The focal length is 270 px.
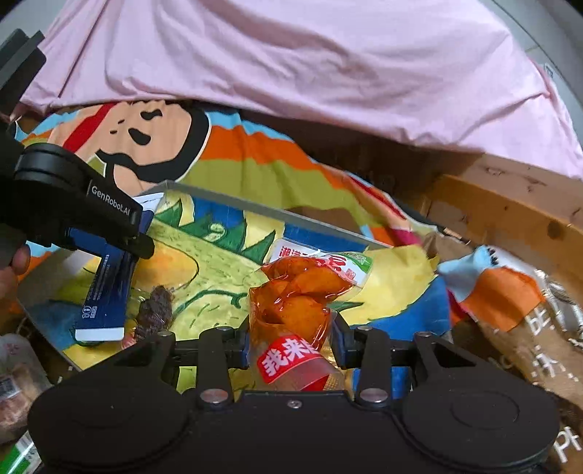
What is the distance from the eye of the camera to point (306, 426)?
4.7 centimetres

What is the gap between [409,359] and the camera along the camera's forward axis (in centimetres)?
8.6

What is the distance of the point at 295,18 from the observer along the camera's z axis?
0.395m

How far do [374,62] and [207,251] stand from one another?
435 mm

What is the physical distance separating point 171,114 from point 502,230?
596 millimetres

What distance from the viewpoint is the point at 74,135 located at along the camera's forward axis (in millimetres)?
324

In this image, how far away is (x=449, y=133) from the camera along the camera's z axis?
42.1 cm

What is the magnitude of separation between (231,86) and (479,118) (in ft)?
1.589

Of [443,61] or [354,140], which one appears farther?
[354,140]

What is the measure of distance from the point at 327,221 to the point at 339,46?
0.344 meters

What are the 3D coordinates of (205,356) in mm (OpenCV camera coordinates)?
(-27, 31, 74)

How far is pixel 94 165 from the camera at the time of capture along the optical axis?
301 millimetres

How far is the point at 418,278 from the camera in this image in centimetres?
27.5

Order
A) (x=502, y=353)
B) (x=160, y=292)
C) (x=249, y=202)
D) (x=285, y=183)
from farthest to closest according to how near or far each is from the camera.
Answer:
(x=285, y=183) → (x=249, y=202) → (x=160, y=292) → (x=502, y=353)

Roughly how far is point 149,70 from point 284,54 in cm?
29.5

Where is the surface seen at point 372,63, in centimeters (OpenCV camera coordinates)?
(14.2, -34.3, 39.6)

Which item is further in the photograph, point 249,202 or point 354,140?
point 354,140

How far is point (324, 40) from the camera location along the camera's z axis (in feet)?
1.291

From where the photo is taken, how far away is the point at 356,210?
0.391 m

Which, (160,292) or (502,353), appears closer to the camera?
(502,353)

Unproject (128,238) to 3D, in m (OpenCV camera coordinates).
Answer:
(-0.113, -0.009, 0.161)

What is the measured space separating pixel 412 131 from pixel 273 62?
11.58 inches

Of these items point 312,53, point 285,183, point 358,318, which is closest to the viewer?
point 358,318
